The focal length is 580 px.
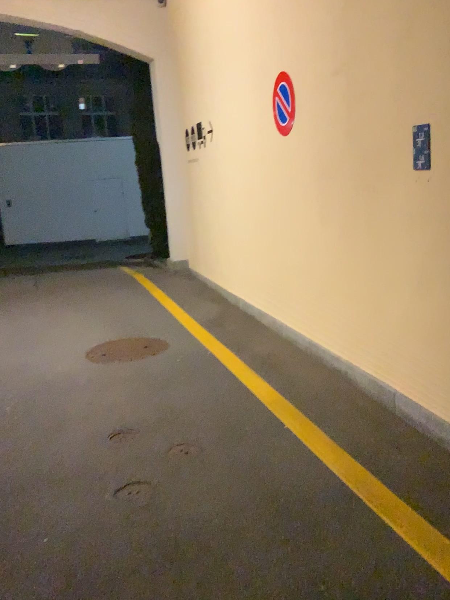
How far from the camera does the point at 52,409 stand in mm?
3995

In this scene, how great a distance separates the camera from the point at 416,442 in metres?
3.13

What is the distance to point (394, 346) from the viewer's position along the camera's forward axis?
3544 mm

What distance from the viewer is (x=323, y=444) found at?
3176mm

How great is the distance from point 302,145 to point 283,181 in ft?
1.77

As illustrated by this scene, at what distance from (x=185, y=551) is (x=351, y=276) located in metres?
2.23

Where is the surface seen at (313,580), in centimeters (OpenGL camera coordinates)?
(33, -104, -218)

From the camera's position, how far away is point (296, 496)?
271cm

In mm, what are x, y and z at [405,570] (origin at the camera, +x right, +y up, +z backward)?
(670, -1001, -2189)

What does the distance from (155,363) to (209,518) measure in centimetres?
226

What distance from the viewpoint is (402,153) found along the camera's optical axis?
3.15 meters

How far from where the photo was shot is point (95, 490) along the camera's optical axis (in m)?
2.90

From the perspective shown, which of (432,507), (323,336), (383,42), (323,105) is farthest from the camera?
(323,336)

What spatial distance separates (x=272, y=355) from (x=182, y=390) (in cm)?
94

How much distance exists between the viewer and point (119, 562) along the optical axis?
236 centimetres

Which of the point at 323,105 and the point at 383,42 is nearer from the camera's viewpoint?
the point at 383,42

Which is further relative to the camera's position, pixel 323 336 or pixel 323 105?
pixel 323 336

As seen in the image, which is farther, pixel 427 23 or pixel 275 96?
pixel 275 96

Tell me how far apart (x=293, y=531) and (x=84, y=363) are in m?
2.90

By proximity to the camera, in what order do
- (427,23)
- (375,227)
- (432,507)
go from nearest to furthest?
(432,507) → (427,23) → (375,227)

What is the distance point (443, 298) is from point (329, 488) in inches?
44.2

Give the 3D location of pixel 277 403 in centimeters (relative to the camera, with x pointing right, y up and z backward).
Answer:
(34, -67, -377)

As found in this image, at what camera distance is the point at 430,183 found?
2948 millimetres
